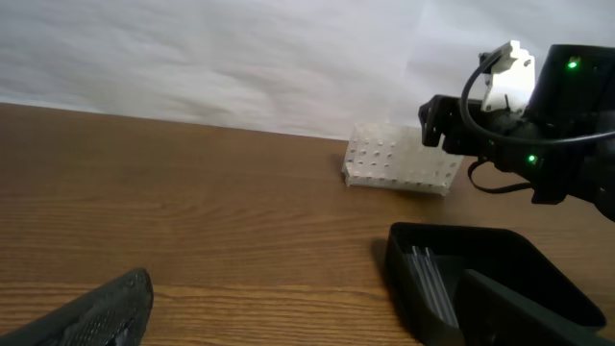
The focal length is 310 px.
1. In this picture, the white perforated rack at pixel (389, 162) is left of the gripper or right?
The answer is right.
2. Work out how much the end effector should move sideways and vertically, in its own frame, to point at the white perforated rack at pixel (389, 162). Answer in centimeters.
The gripper should go 11.6 centimetres right and 13.2 centimetres down.
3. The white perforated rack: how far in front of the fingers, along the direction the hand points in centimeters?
Roughly 38.7 centimetres.
